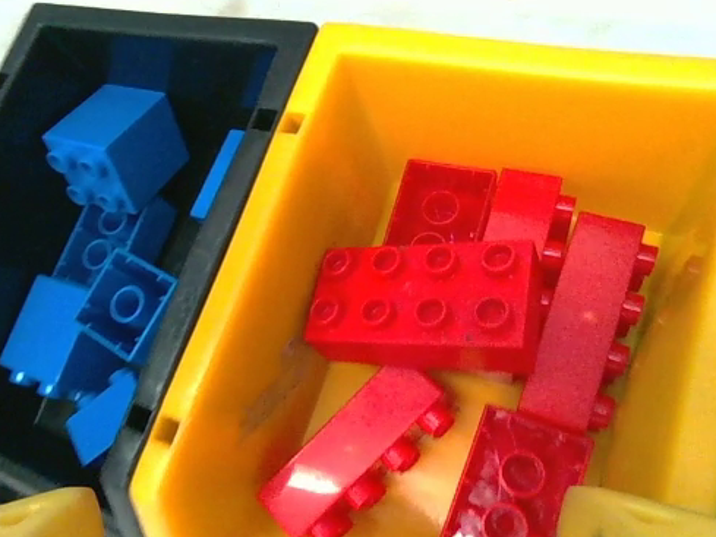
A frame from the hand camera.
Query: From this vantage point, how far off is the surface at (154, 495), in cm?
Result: 13.5 cm.
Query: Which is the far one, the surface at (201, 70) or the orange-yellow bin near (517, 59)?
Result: The surface at (201, 70).
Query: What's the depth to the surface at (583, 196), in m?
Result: 0.189 m.
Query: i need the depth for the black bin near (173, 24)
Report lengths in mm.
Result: 192 mm.
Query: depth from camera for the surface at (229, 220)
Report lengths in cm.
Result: 15.7 cm.
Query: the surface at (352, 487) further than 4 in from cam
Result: Yes.
